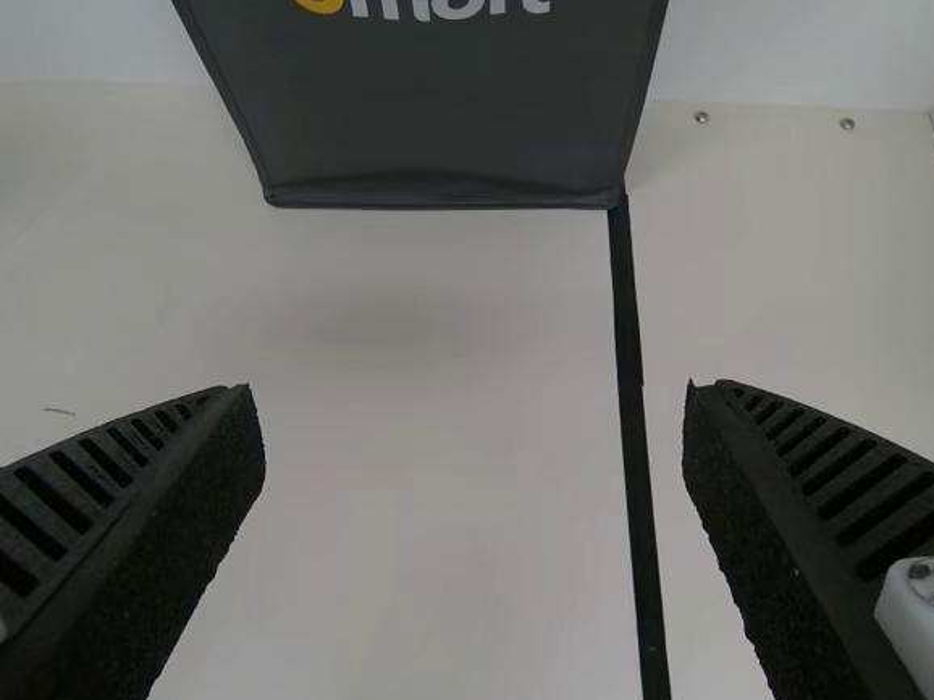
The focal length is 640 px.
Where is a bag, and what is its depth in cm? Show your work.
Location: (378, 89)
Opposite edges: (218, 90), (645, 90)
Size in the image = 645 - 218 = 427 px
Real size ~ 29.0 cm
Distance = focal length * real size / size in the image = 640 * 29.0 / 427 = 43.5 cm
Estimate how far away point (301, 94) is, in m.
0.423
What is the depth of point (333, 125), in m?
0.447
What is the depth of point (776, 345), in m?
0.493
